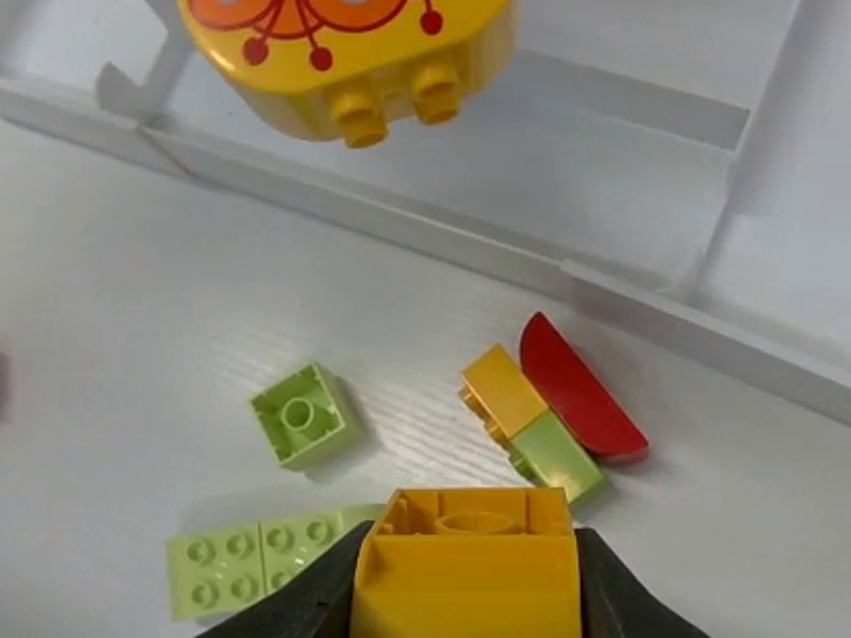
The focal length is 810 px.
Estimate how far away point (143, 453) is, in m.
0.349
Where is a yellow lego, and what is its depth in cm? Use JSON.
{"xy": [339, 42], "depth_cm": 14.3}
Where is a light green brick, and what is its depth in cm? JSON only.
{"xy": [546, 455], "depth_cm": 28.7}
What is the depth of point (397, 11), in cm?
14.3
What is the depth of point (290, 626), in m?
0.095
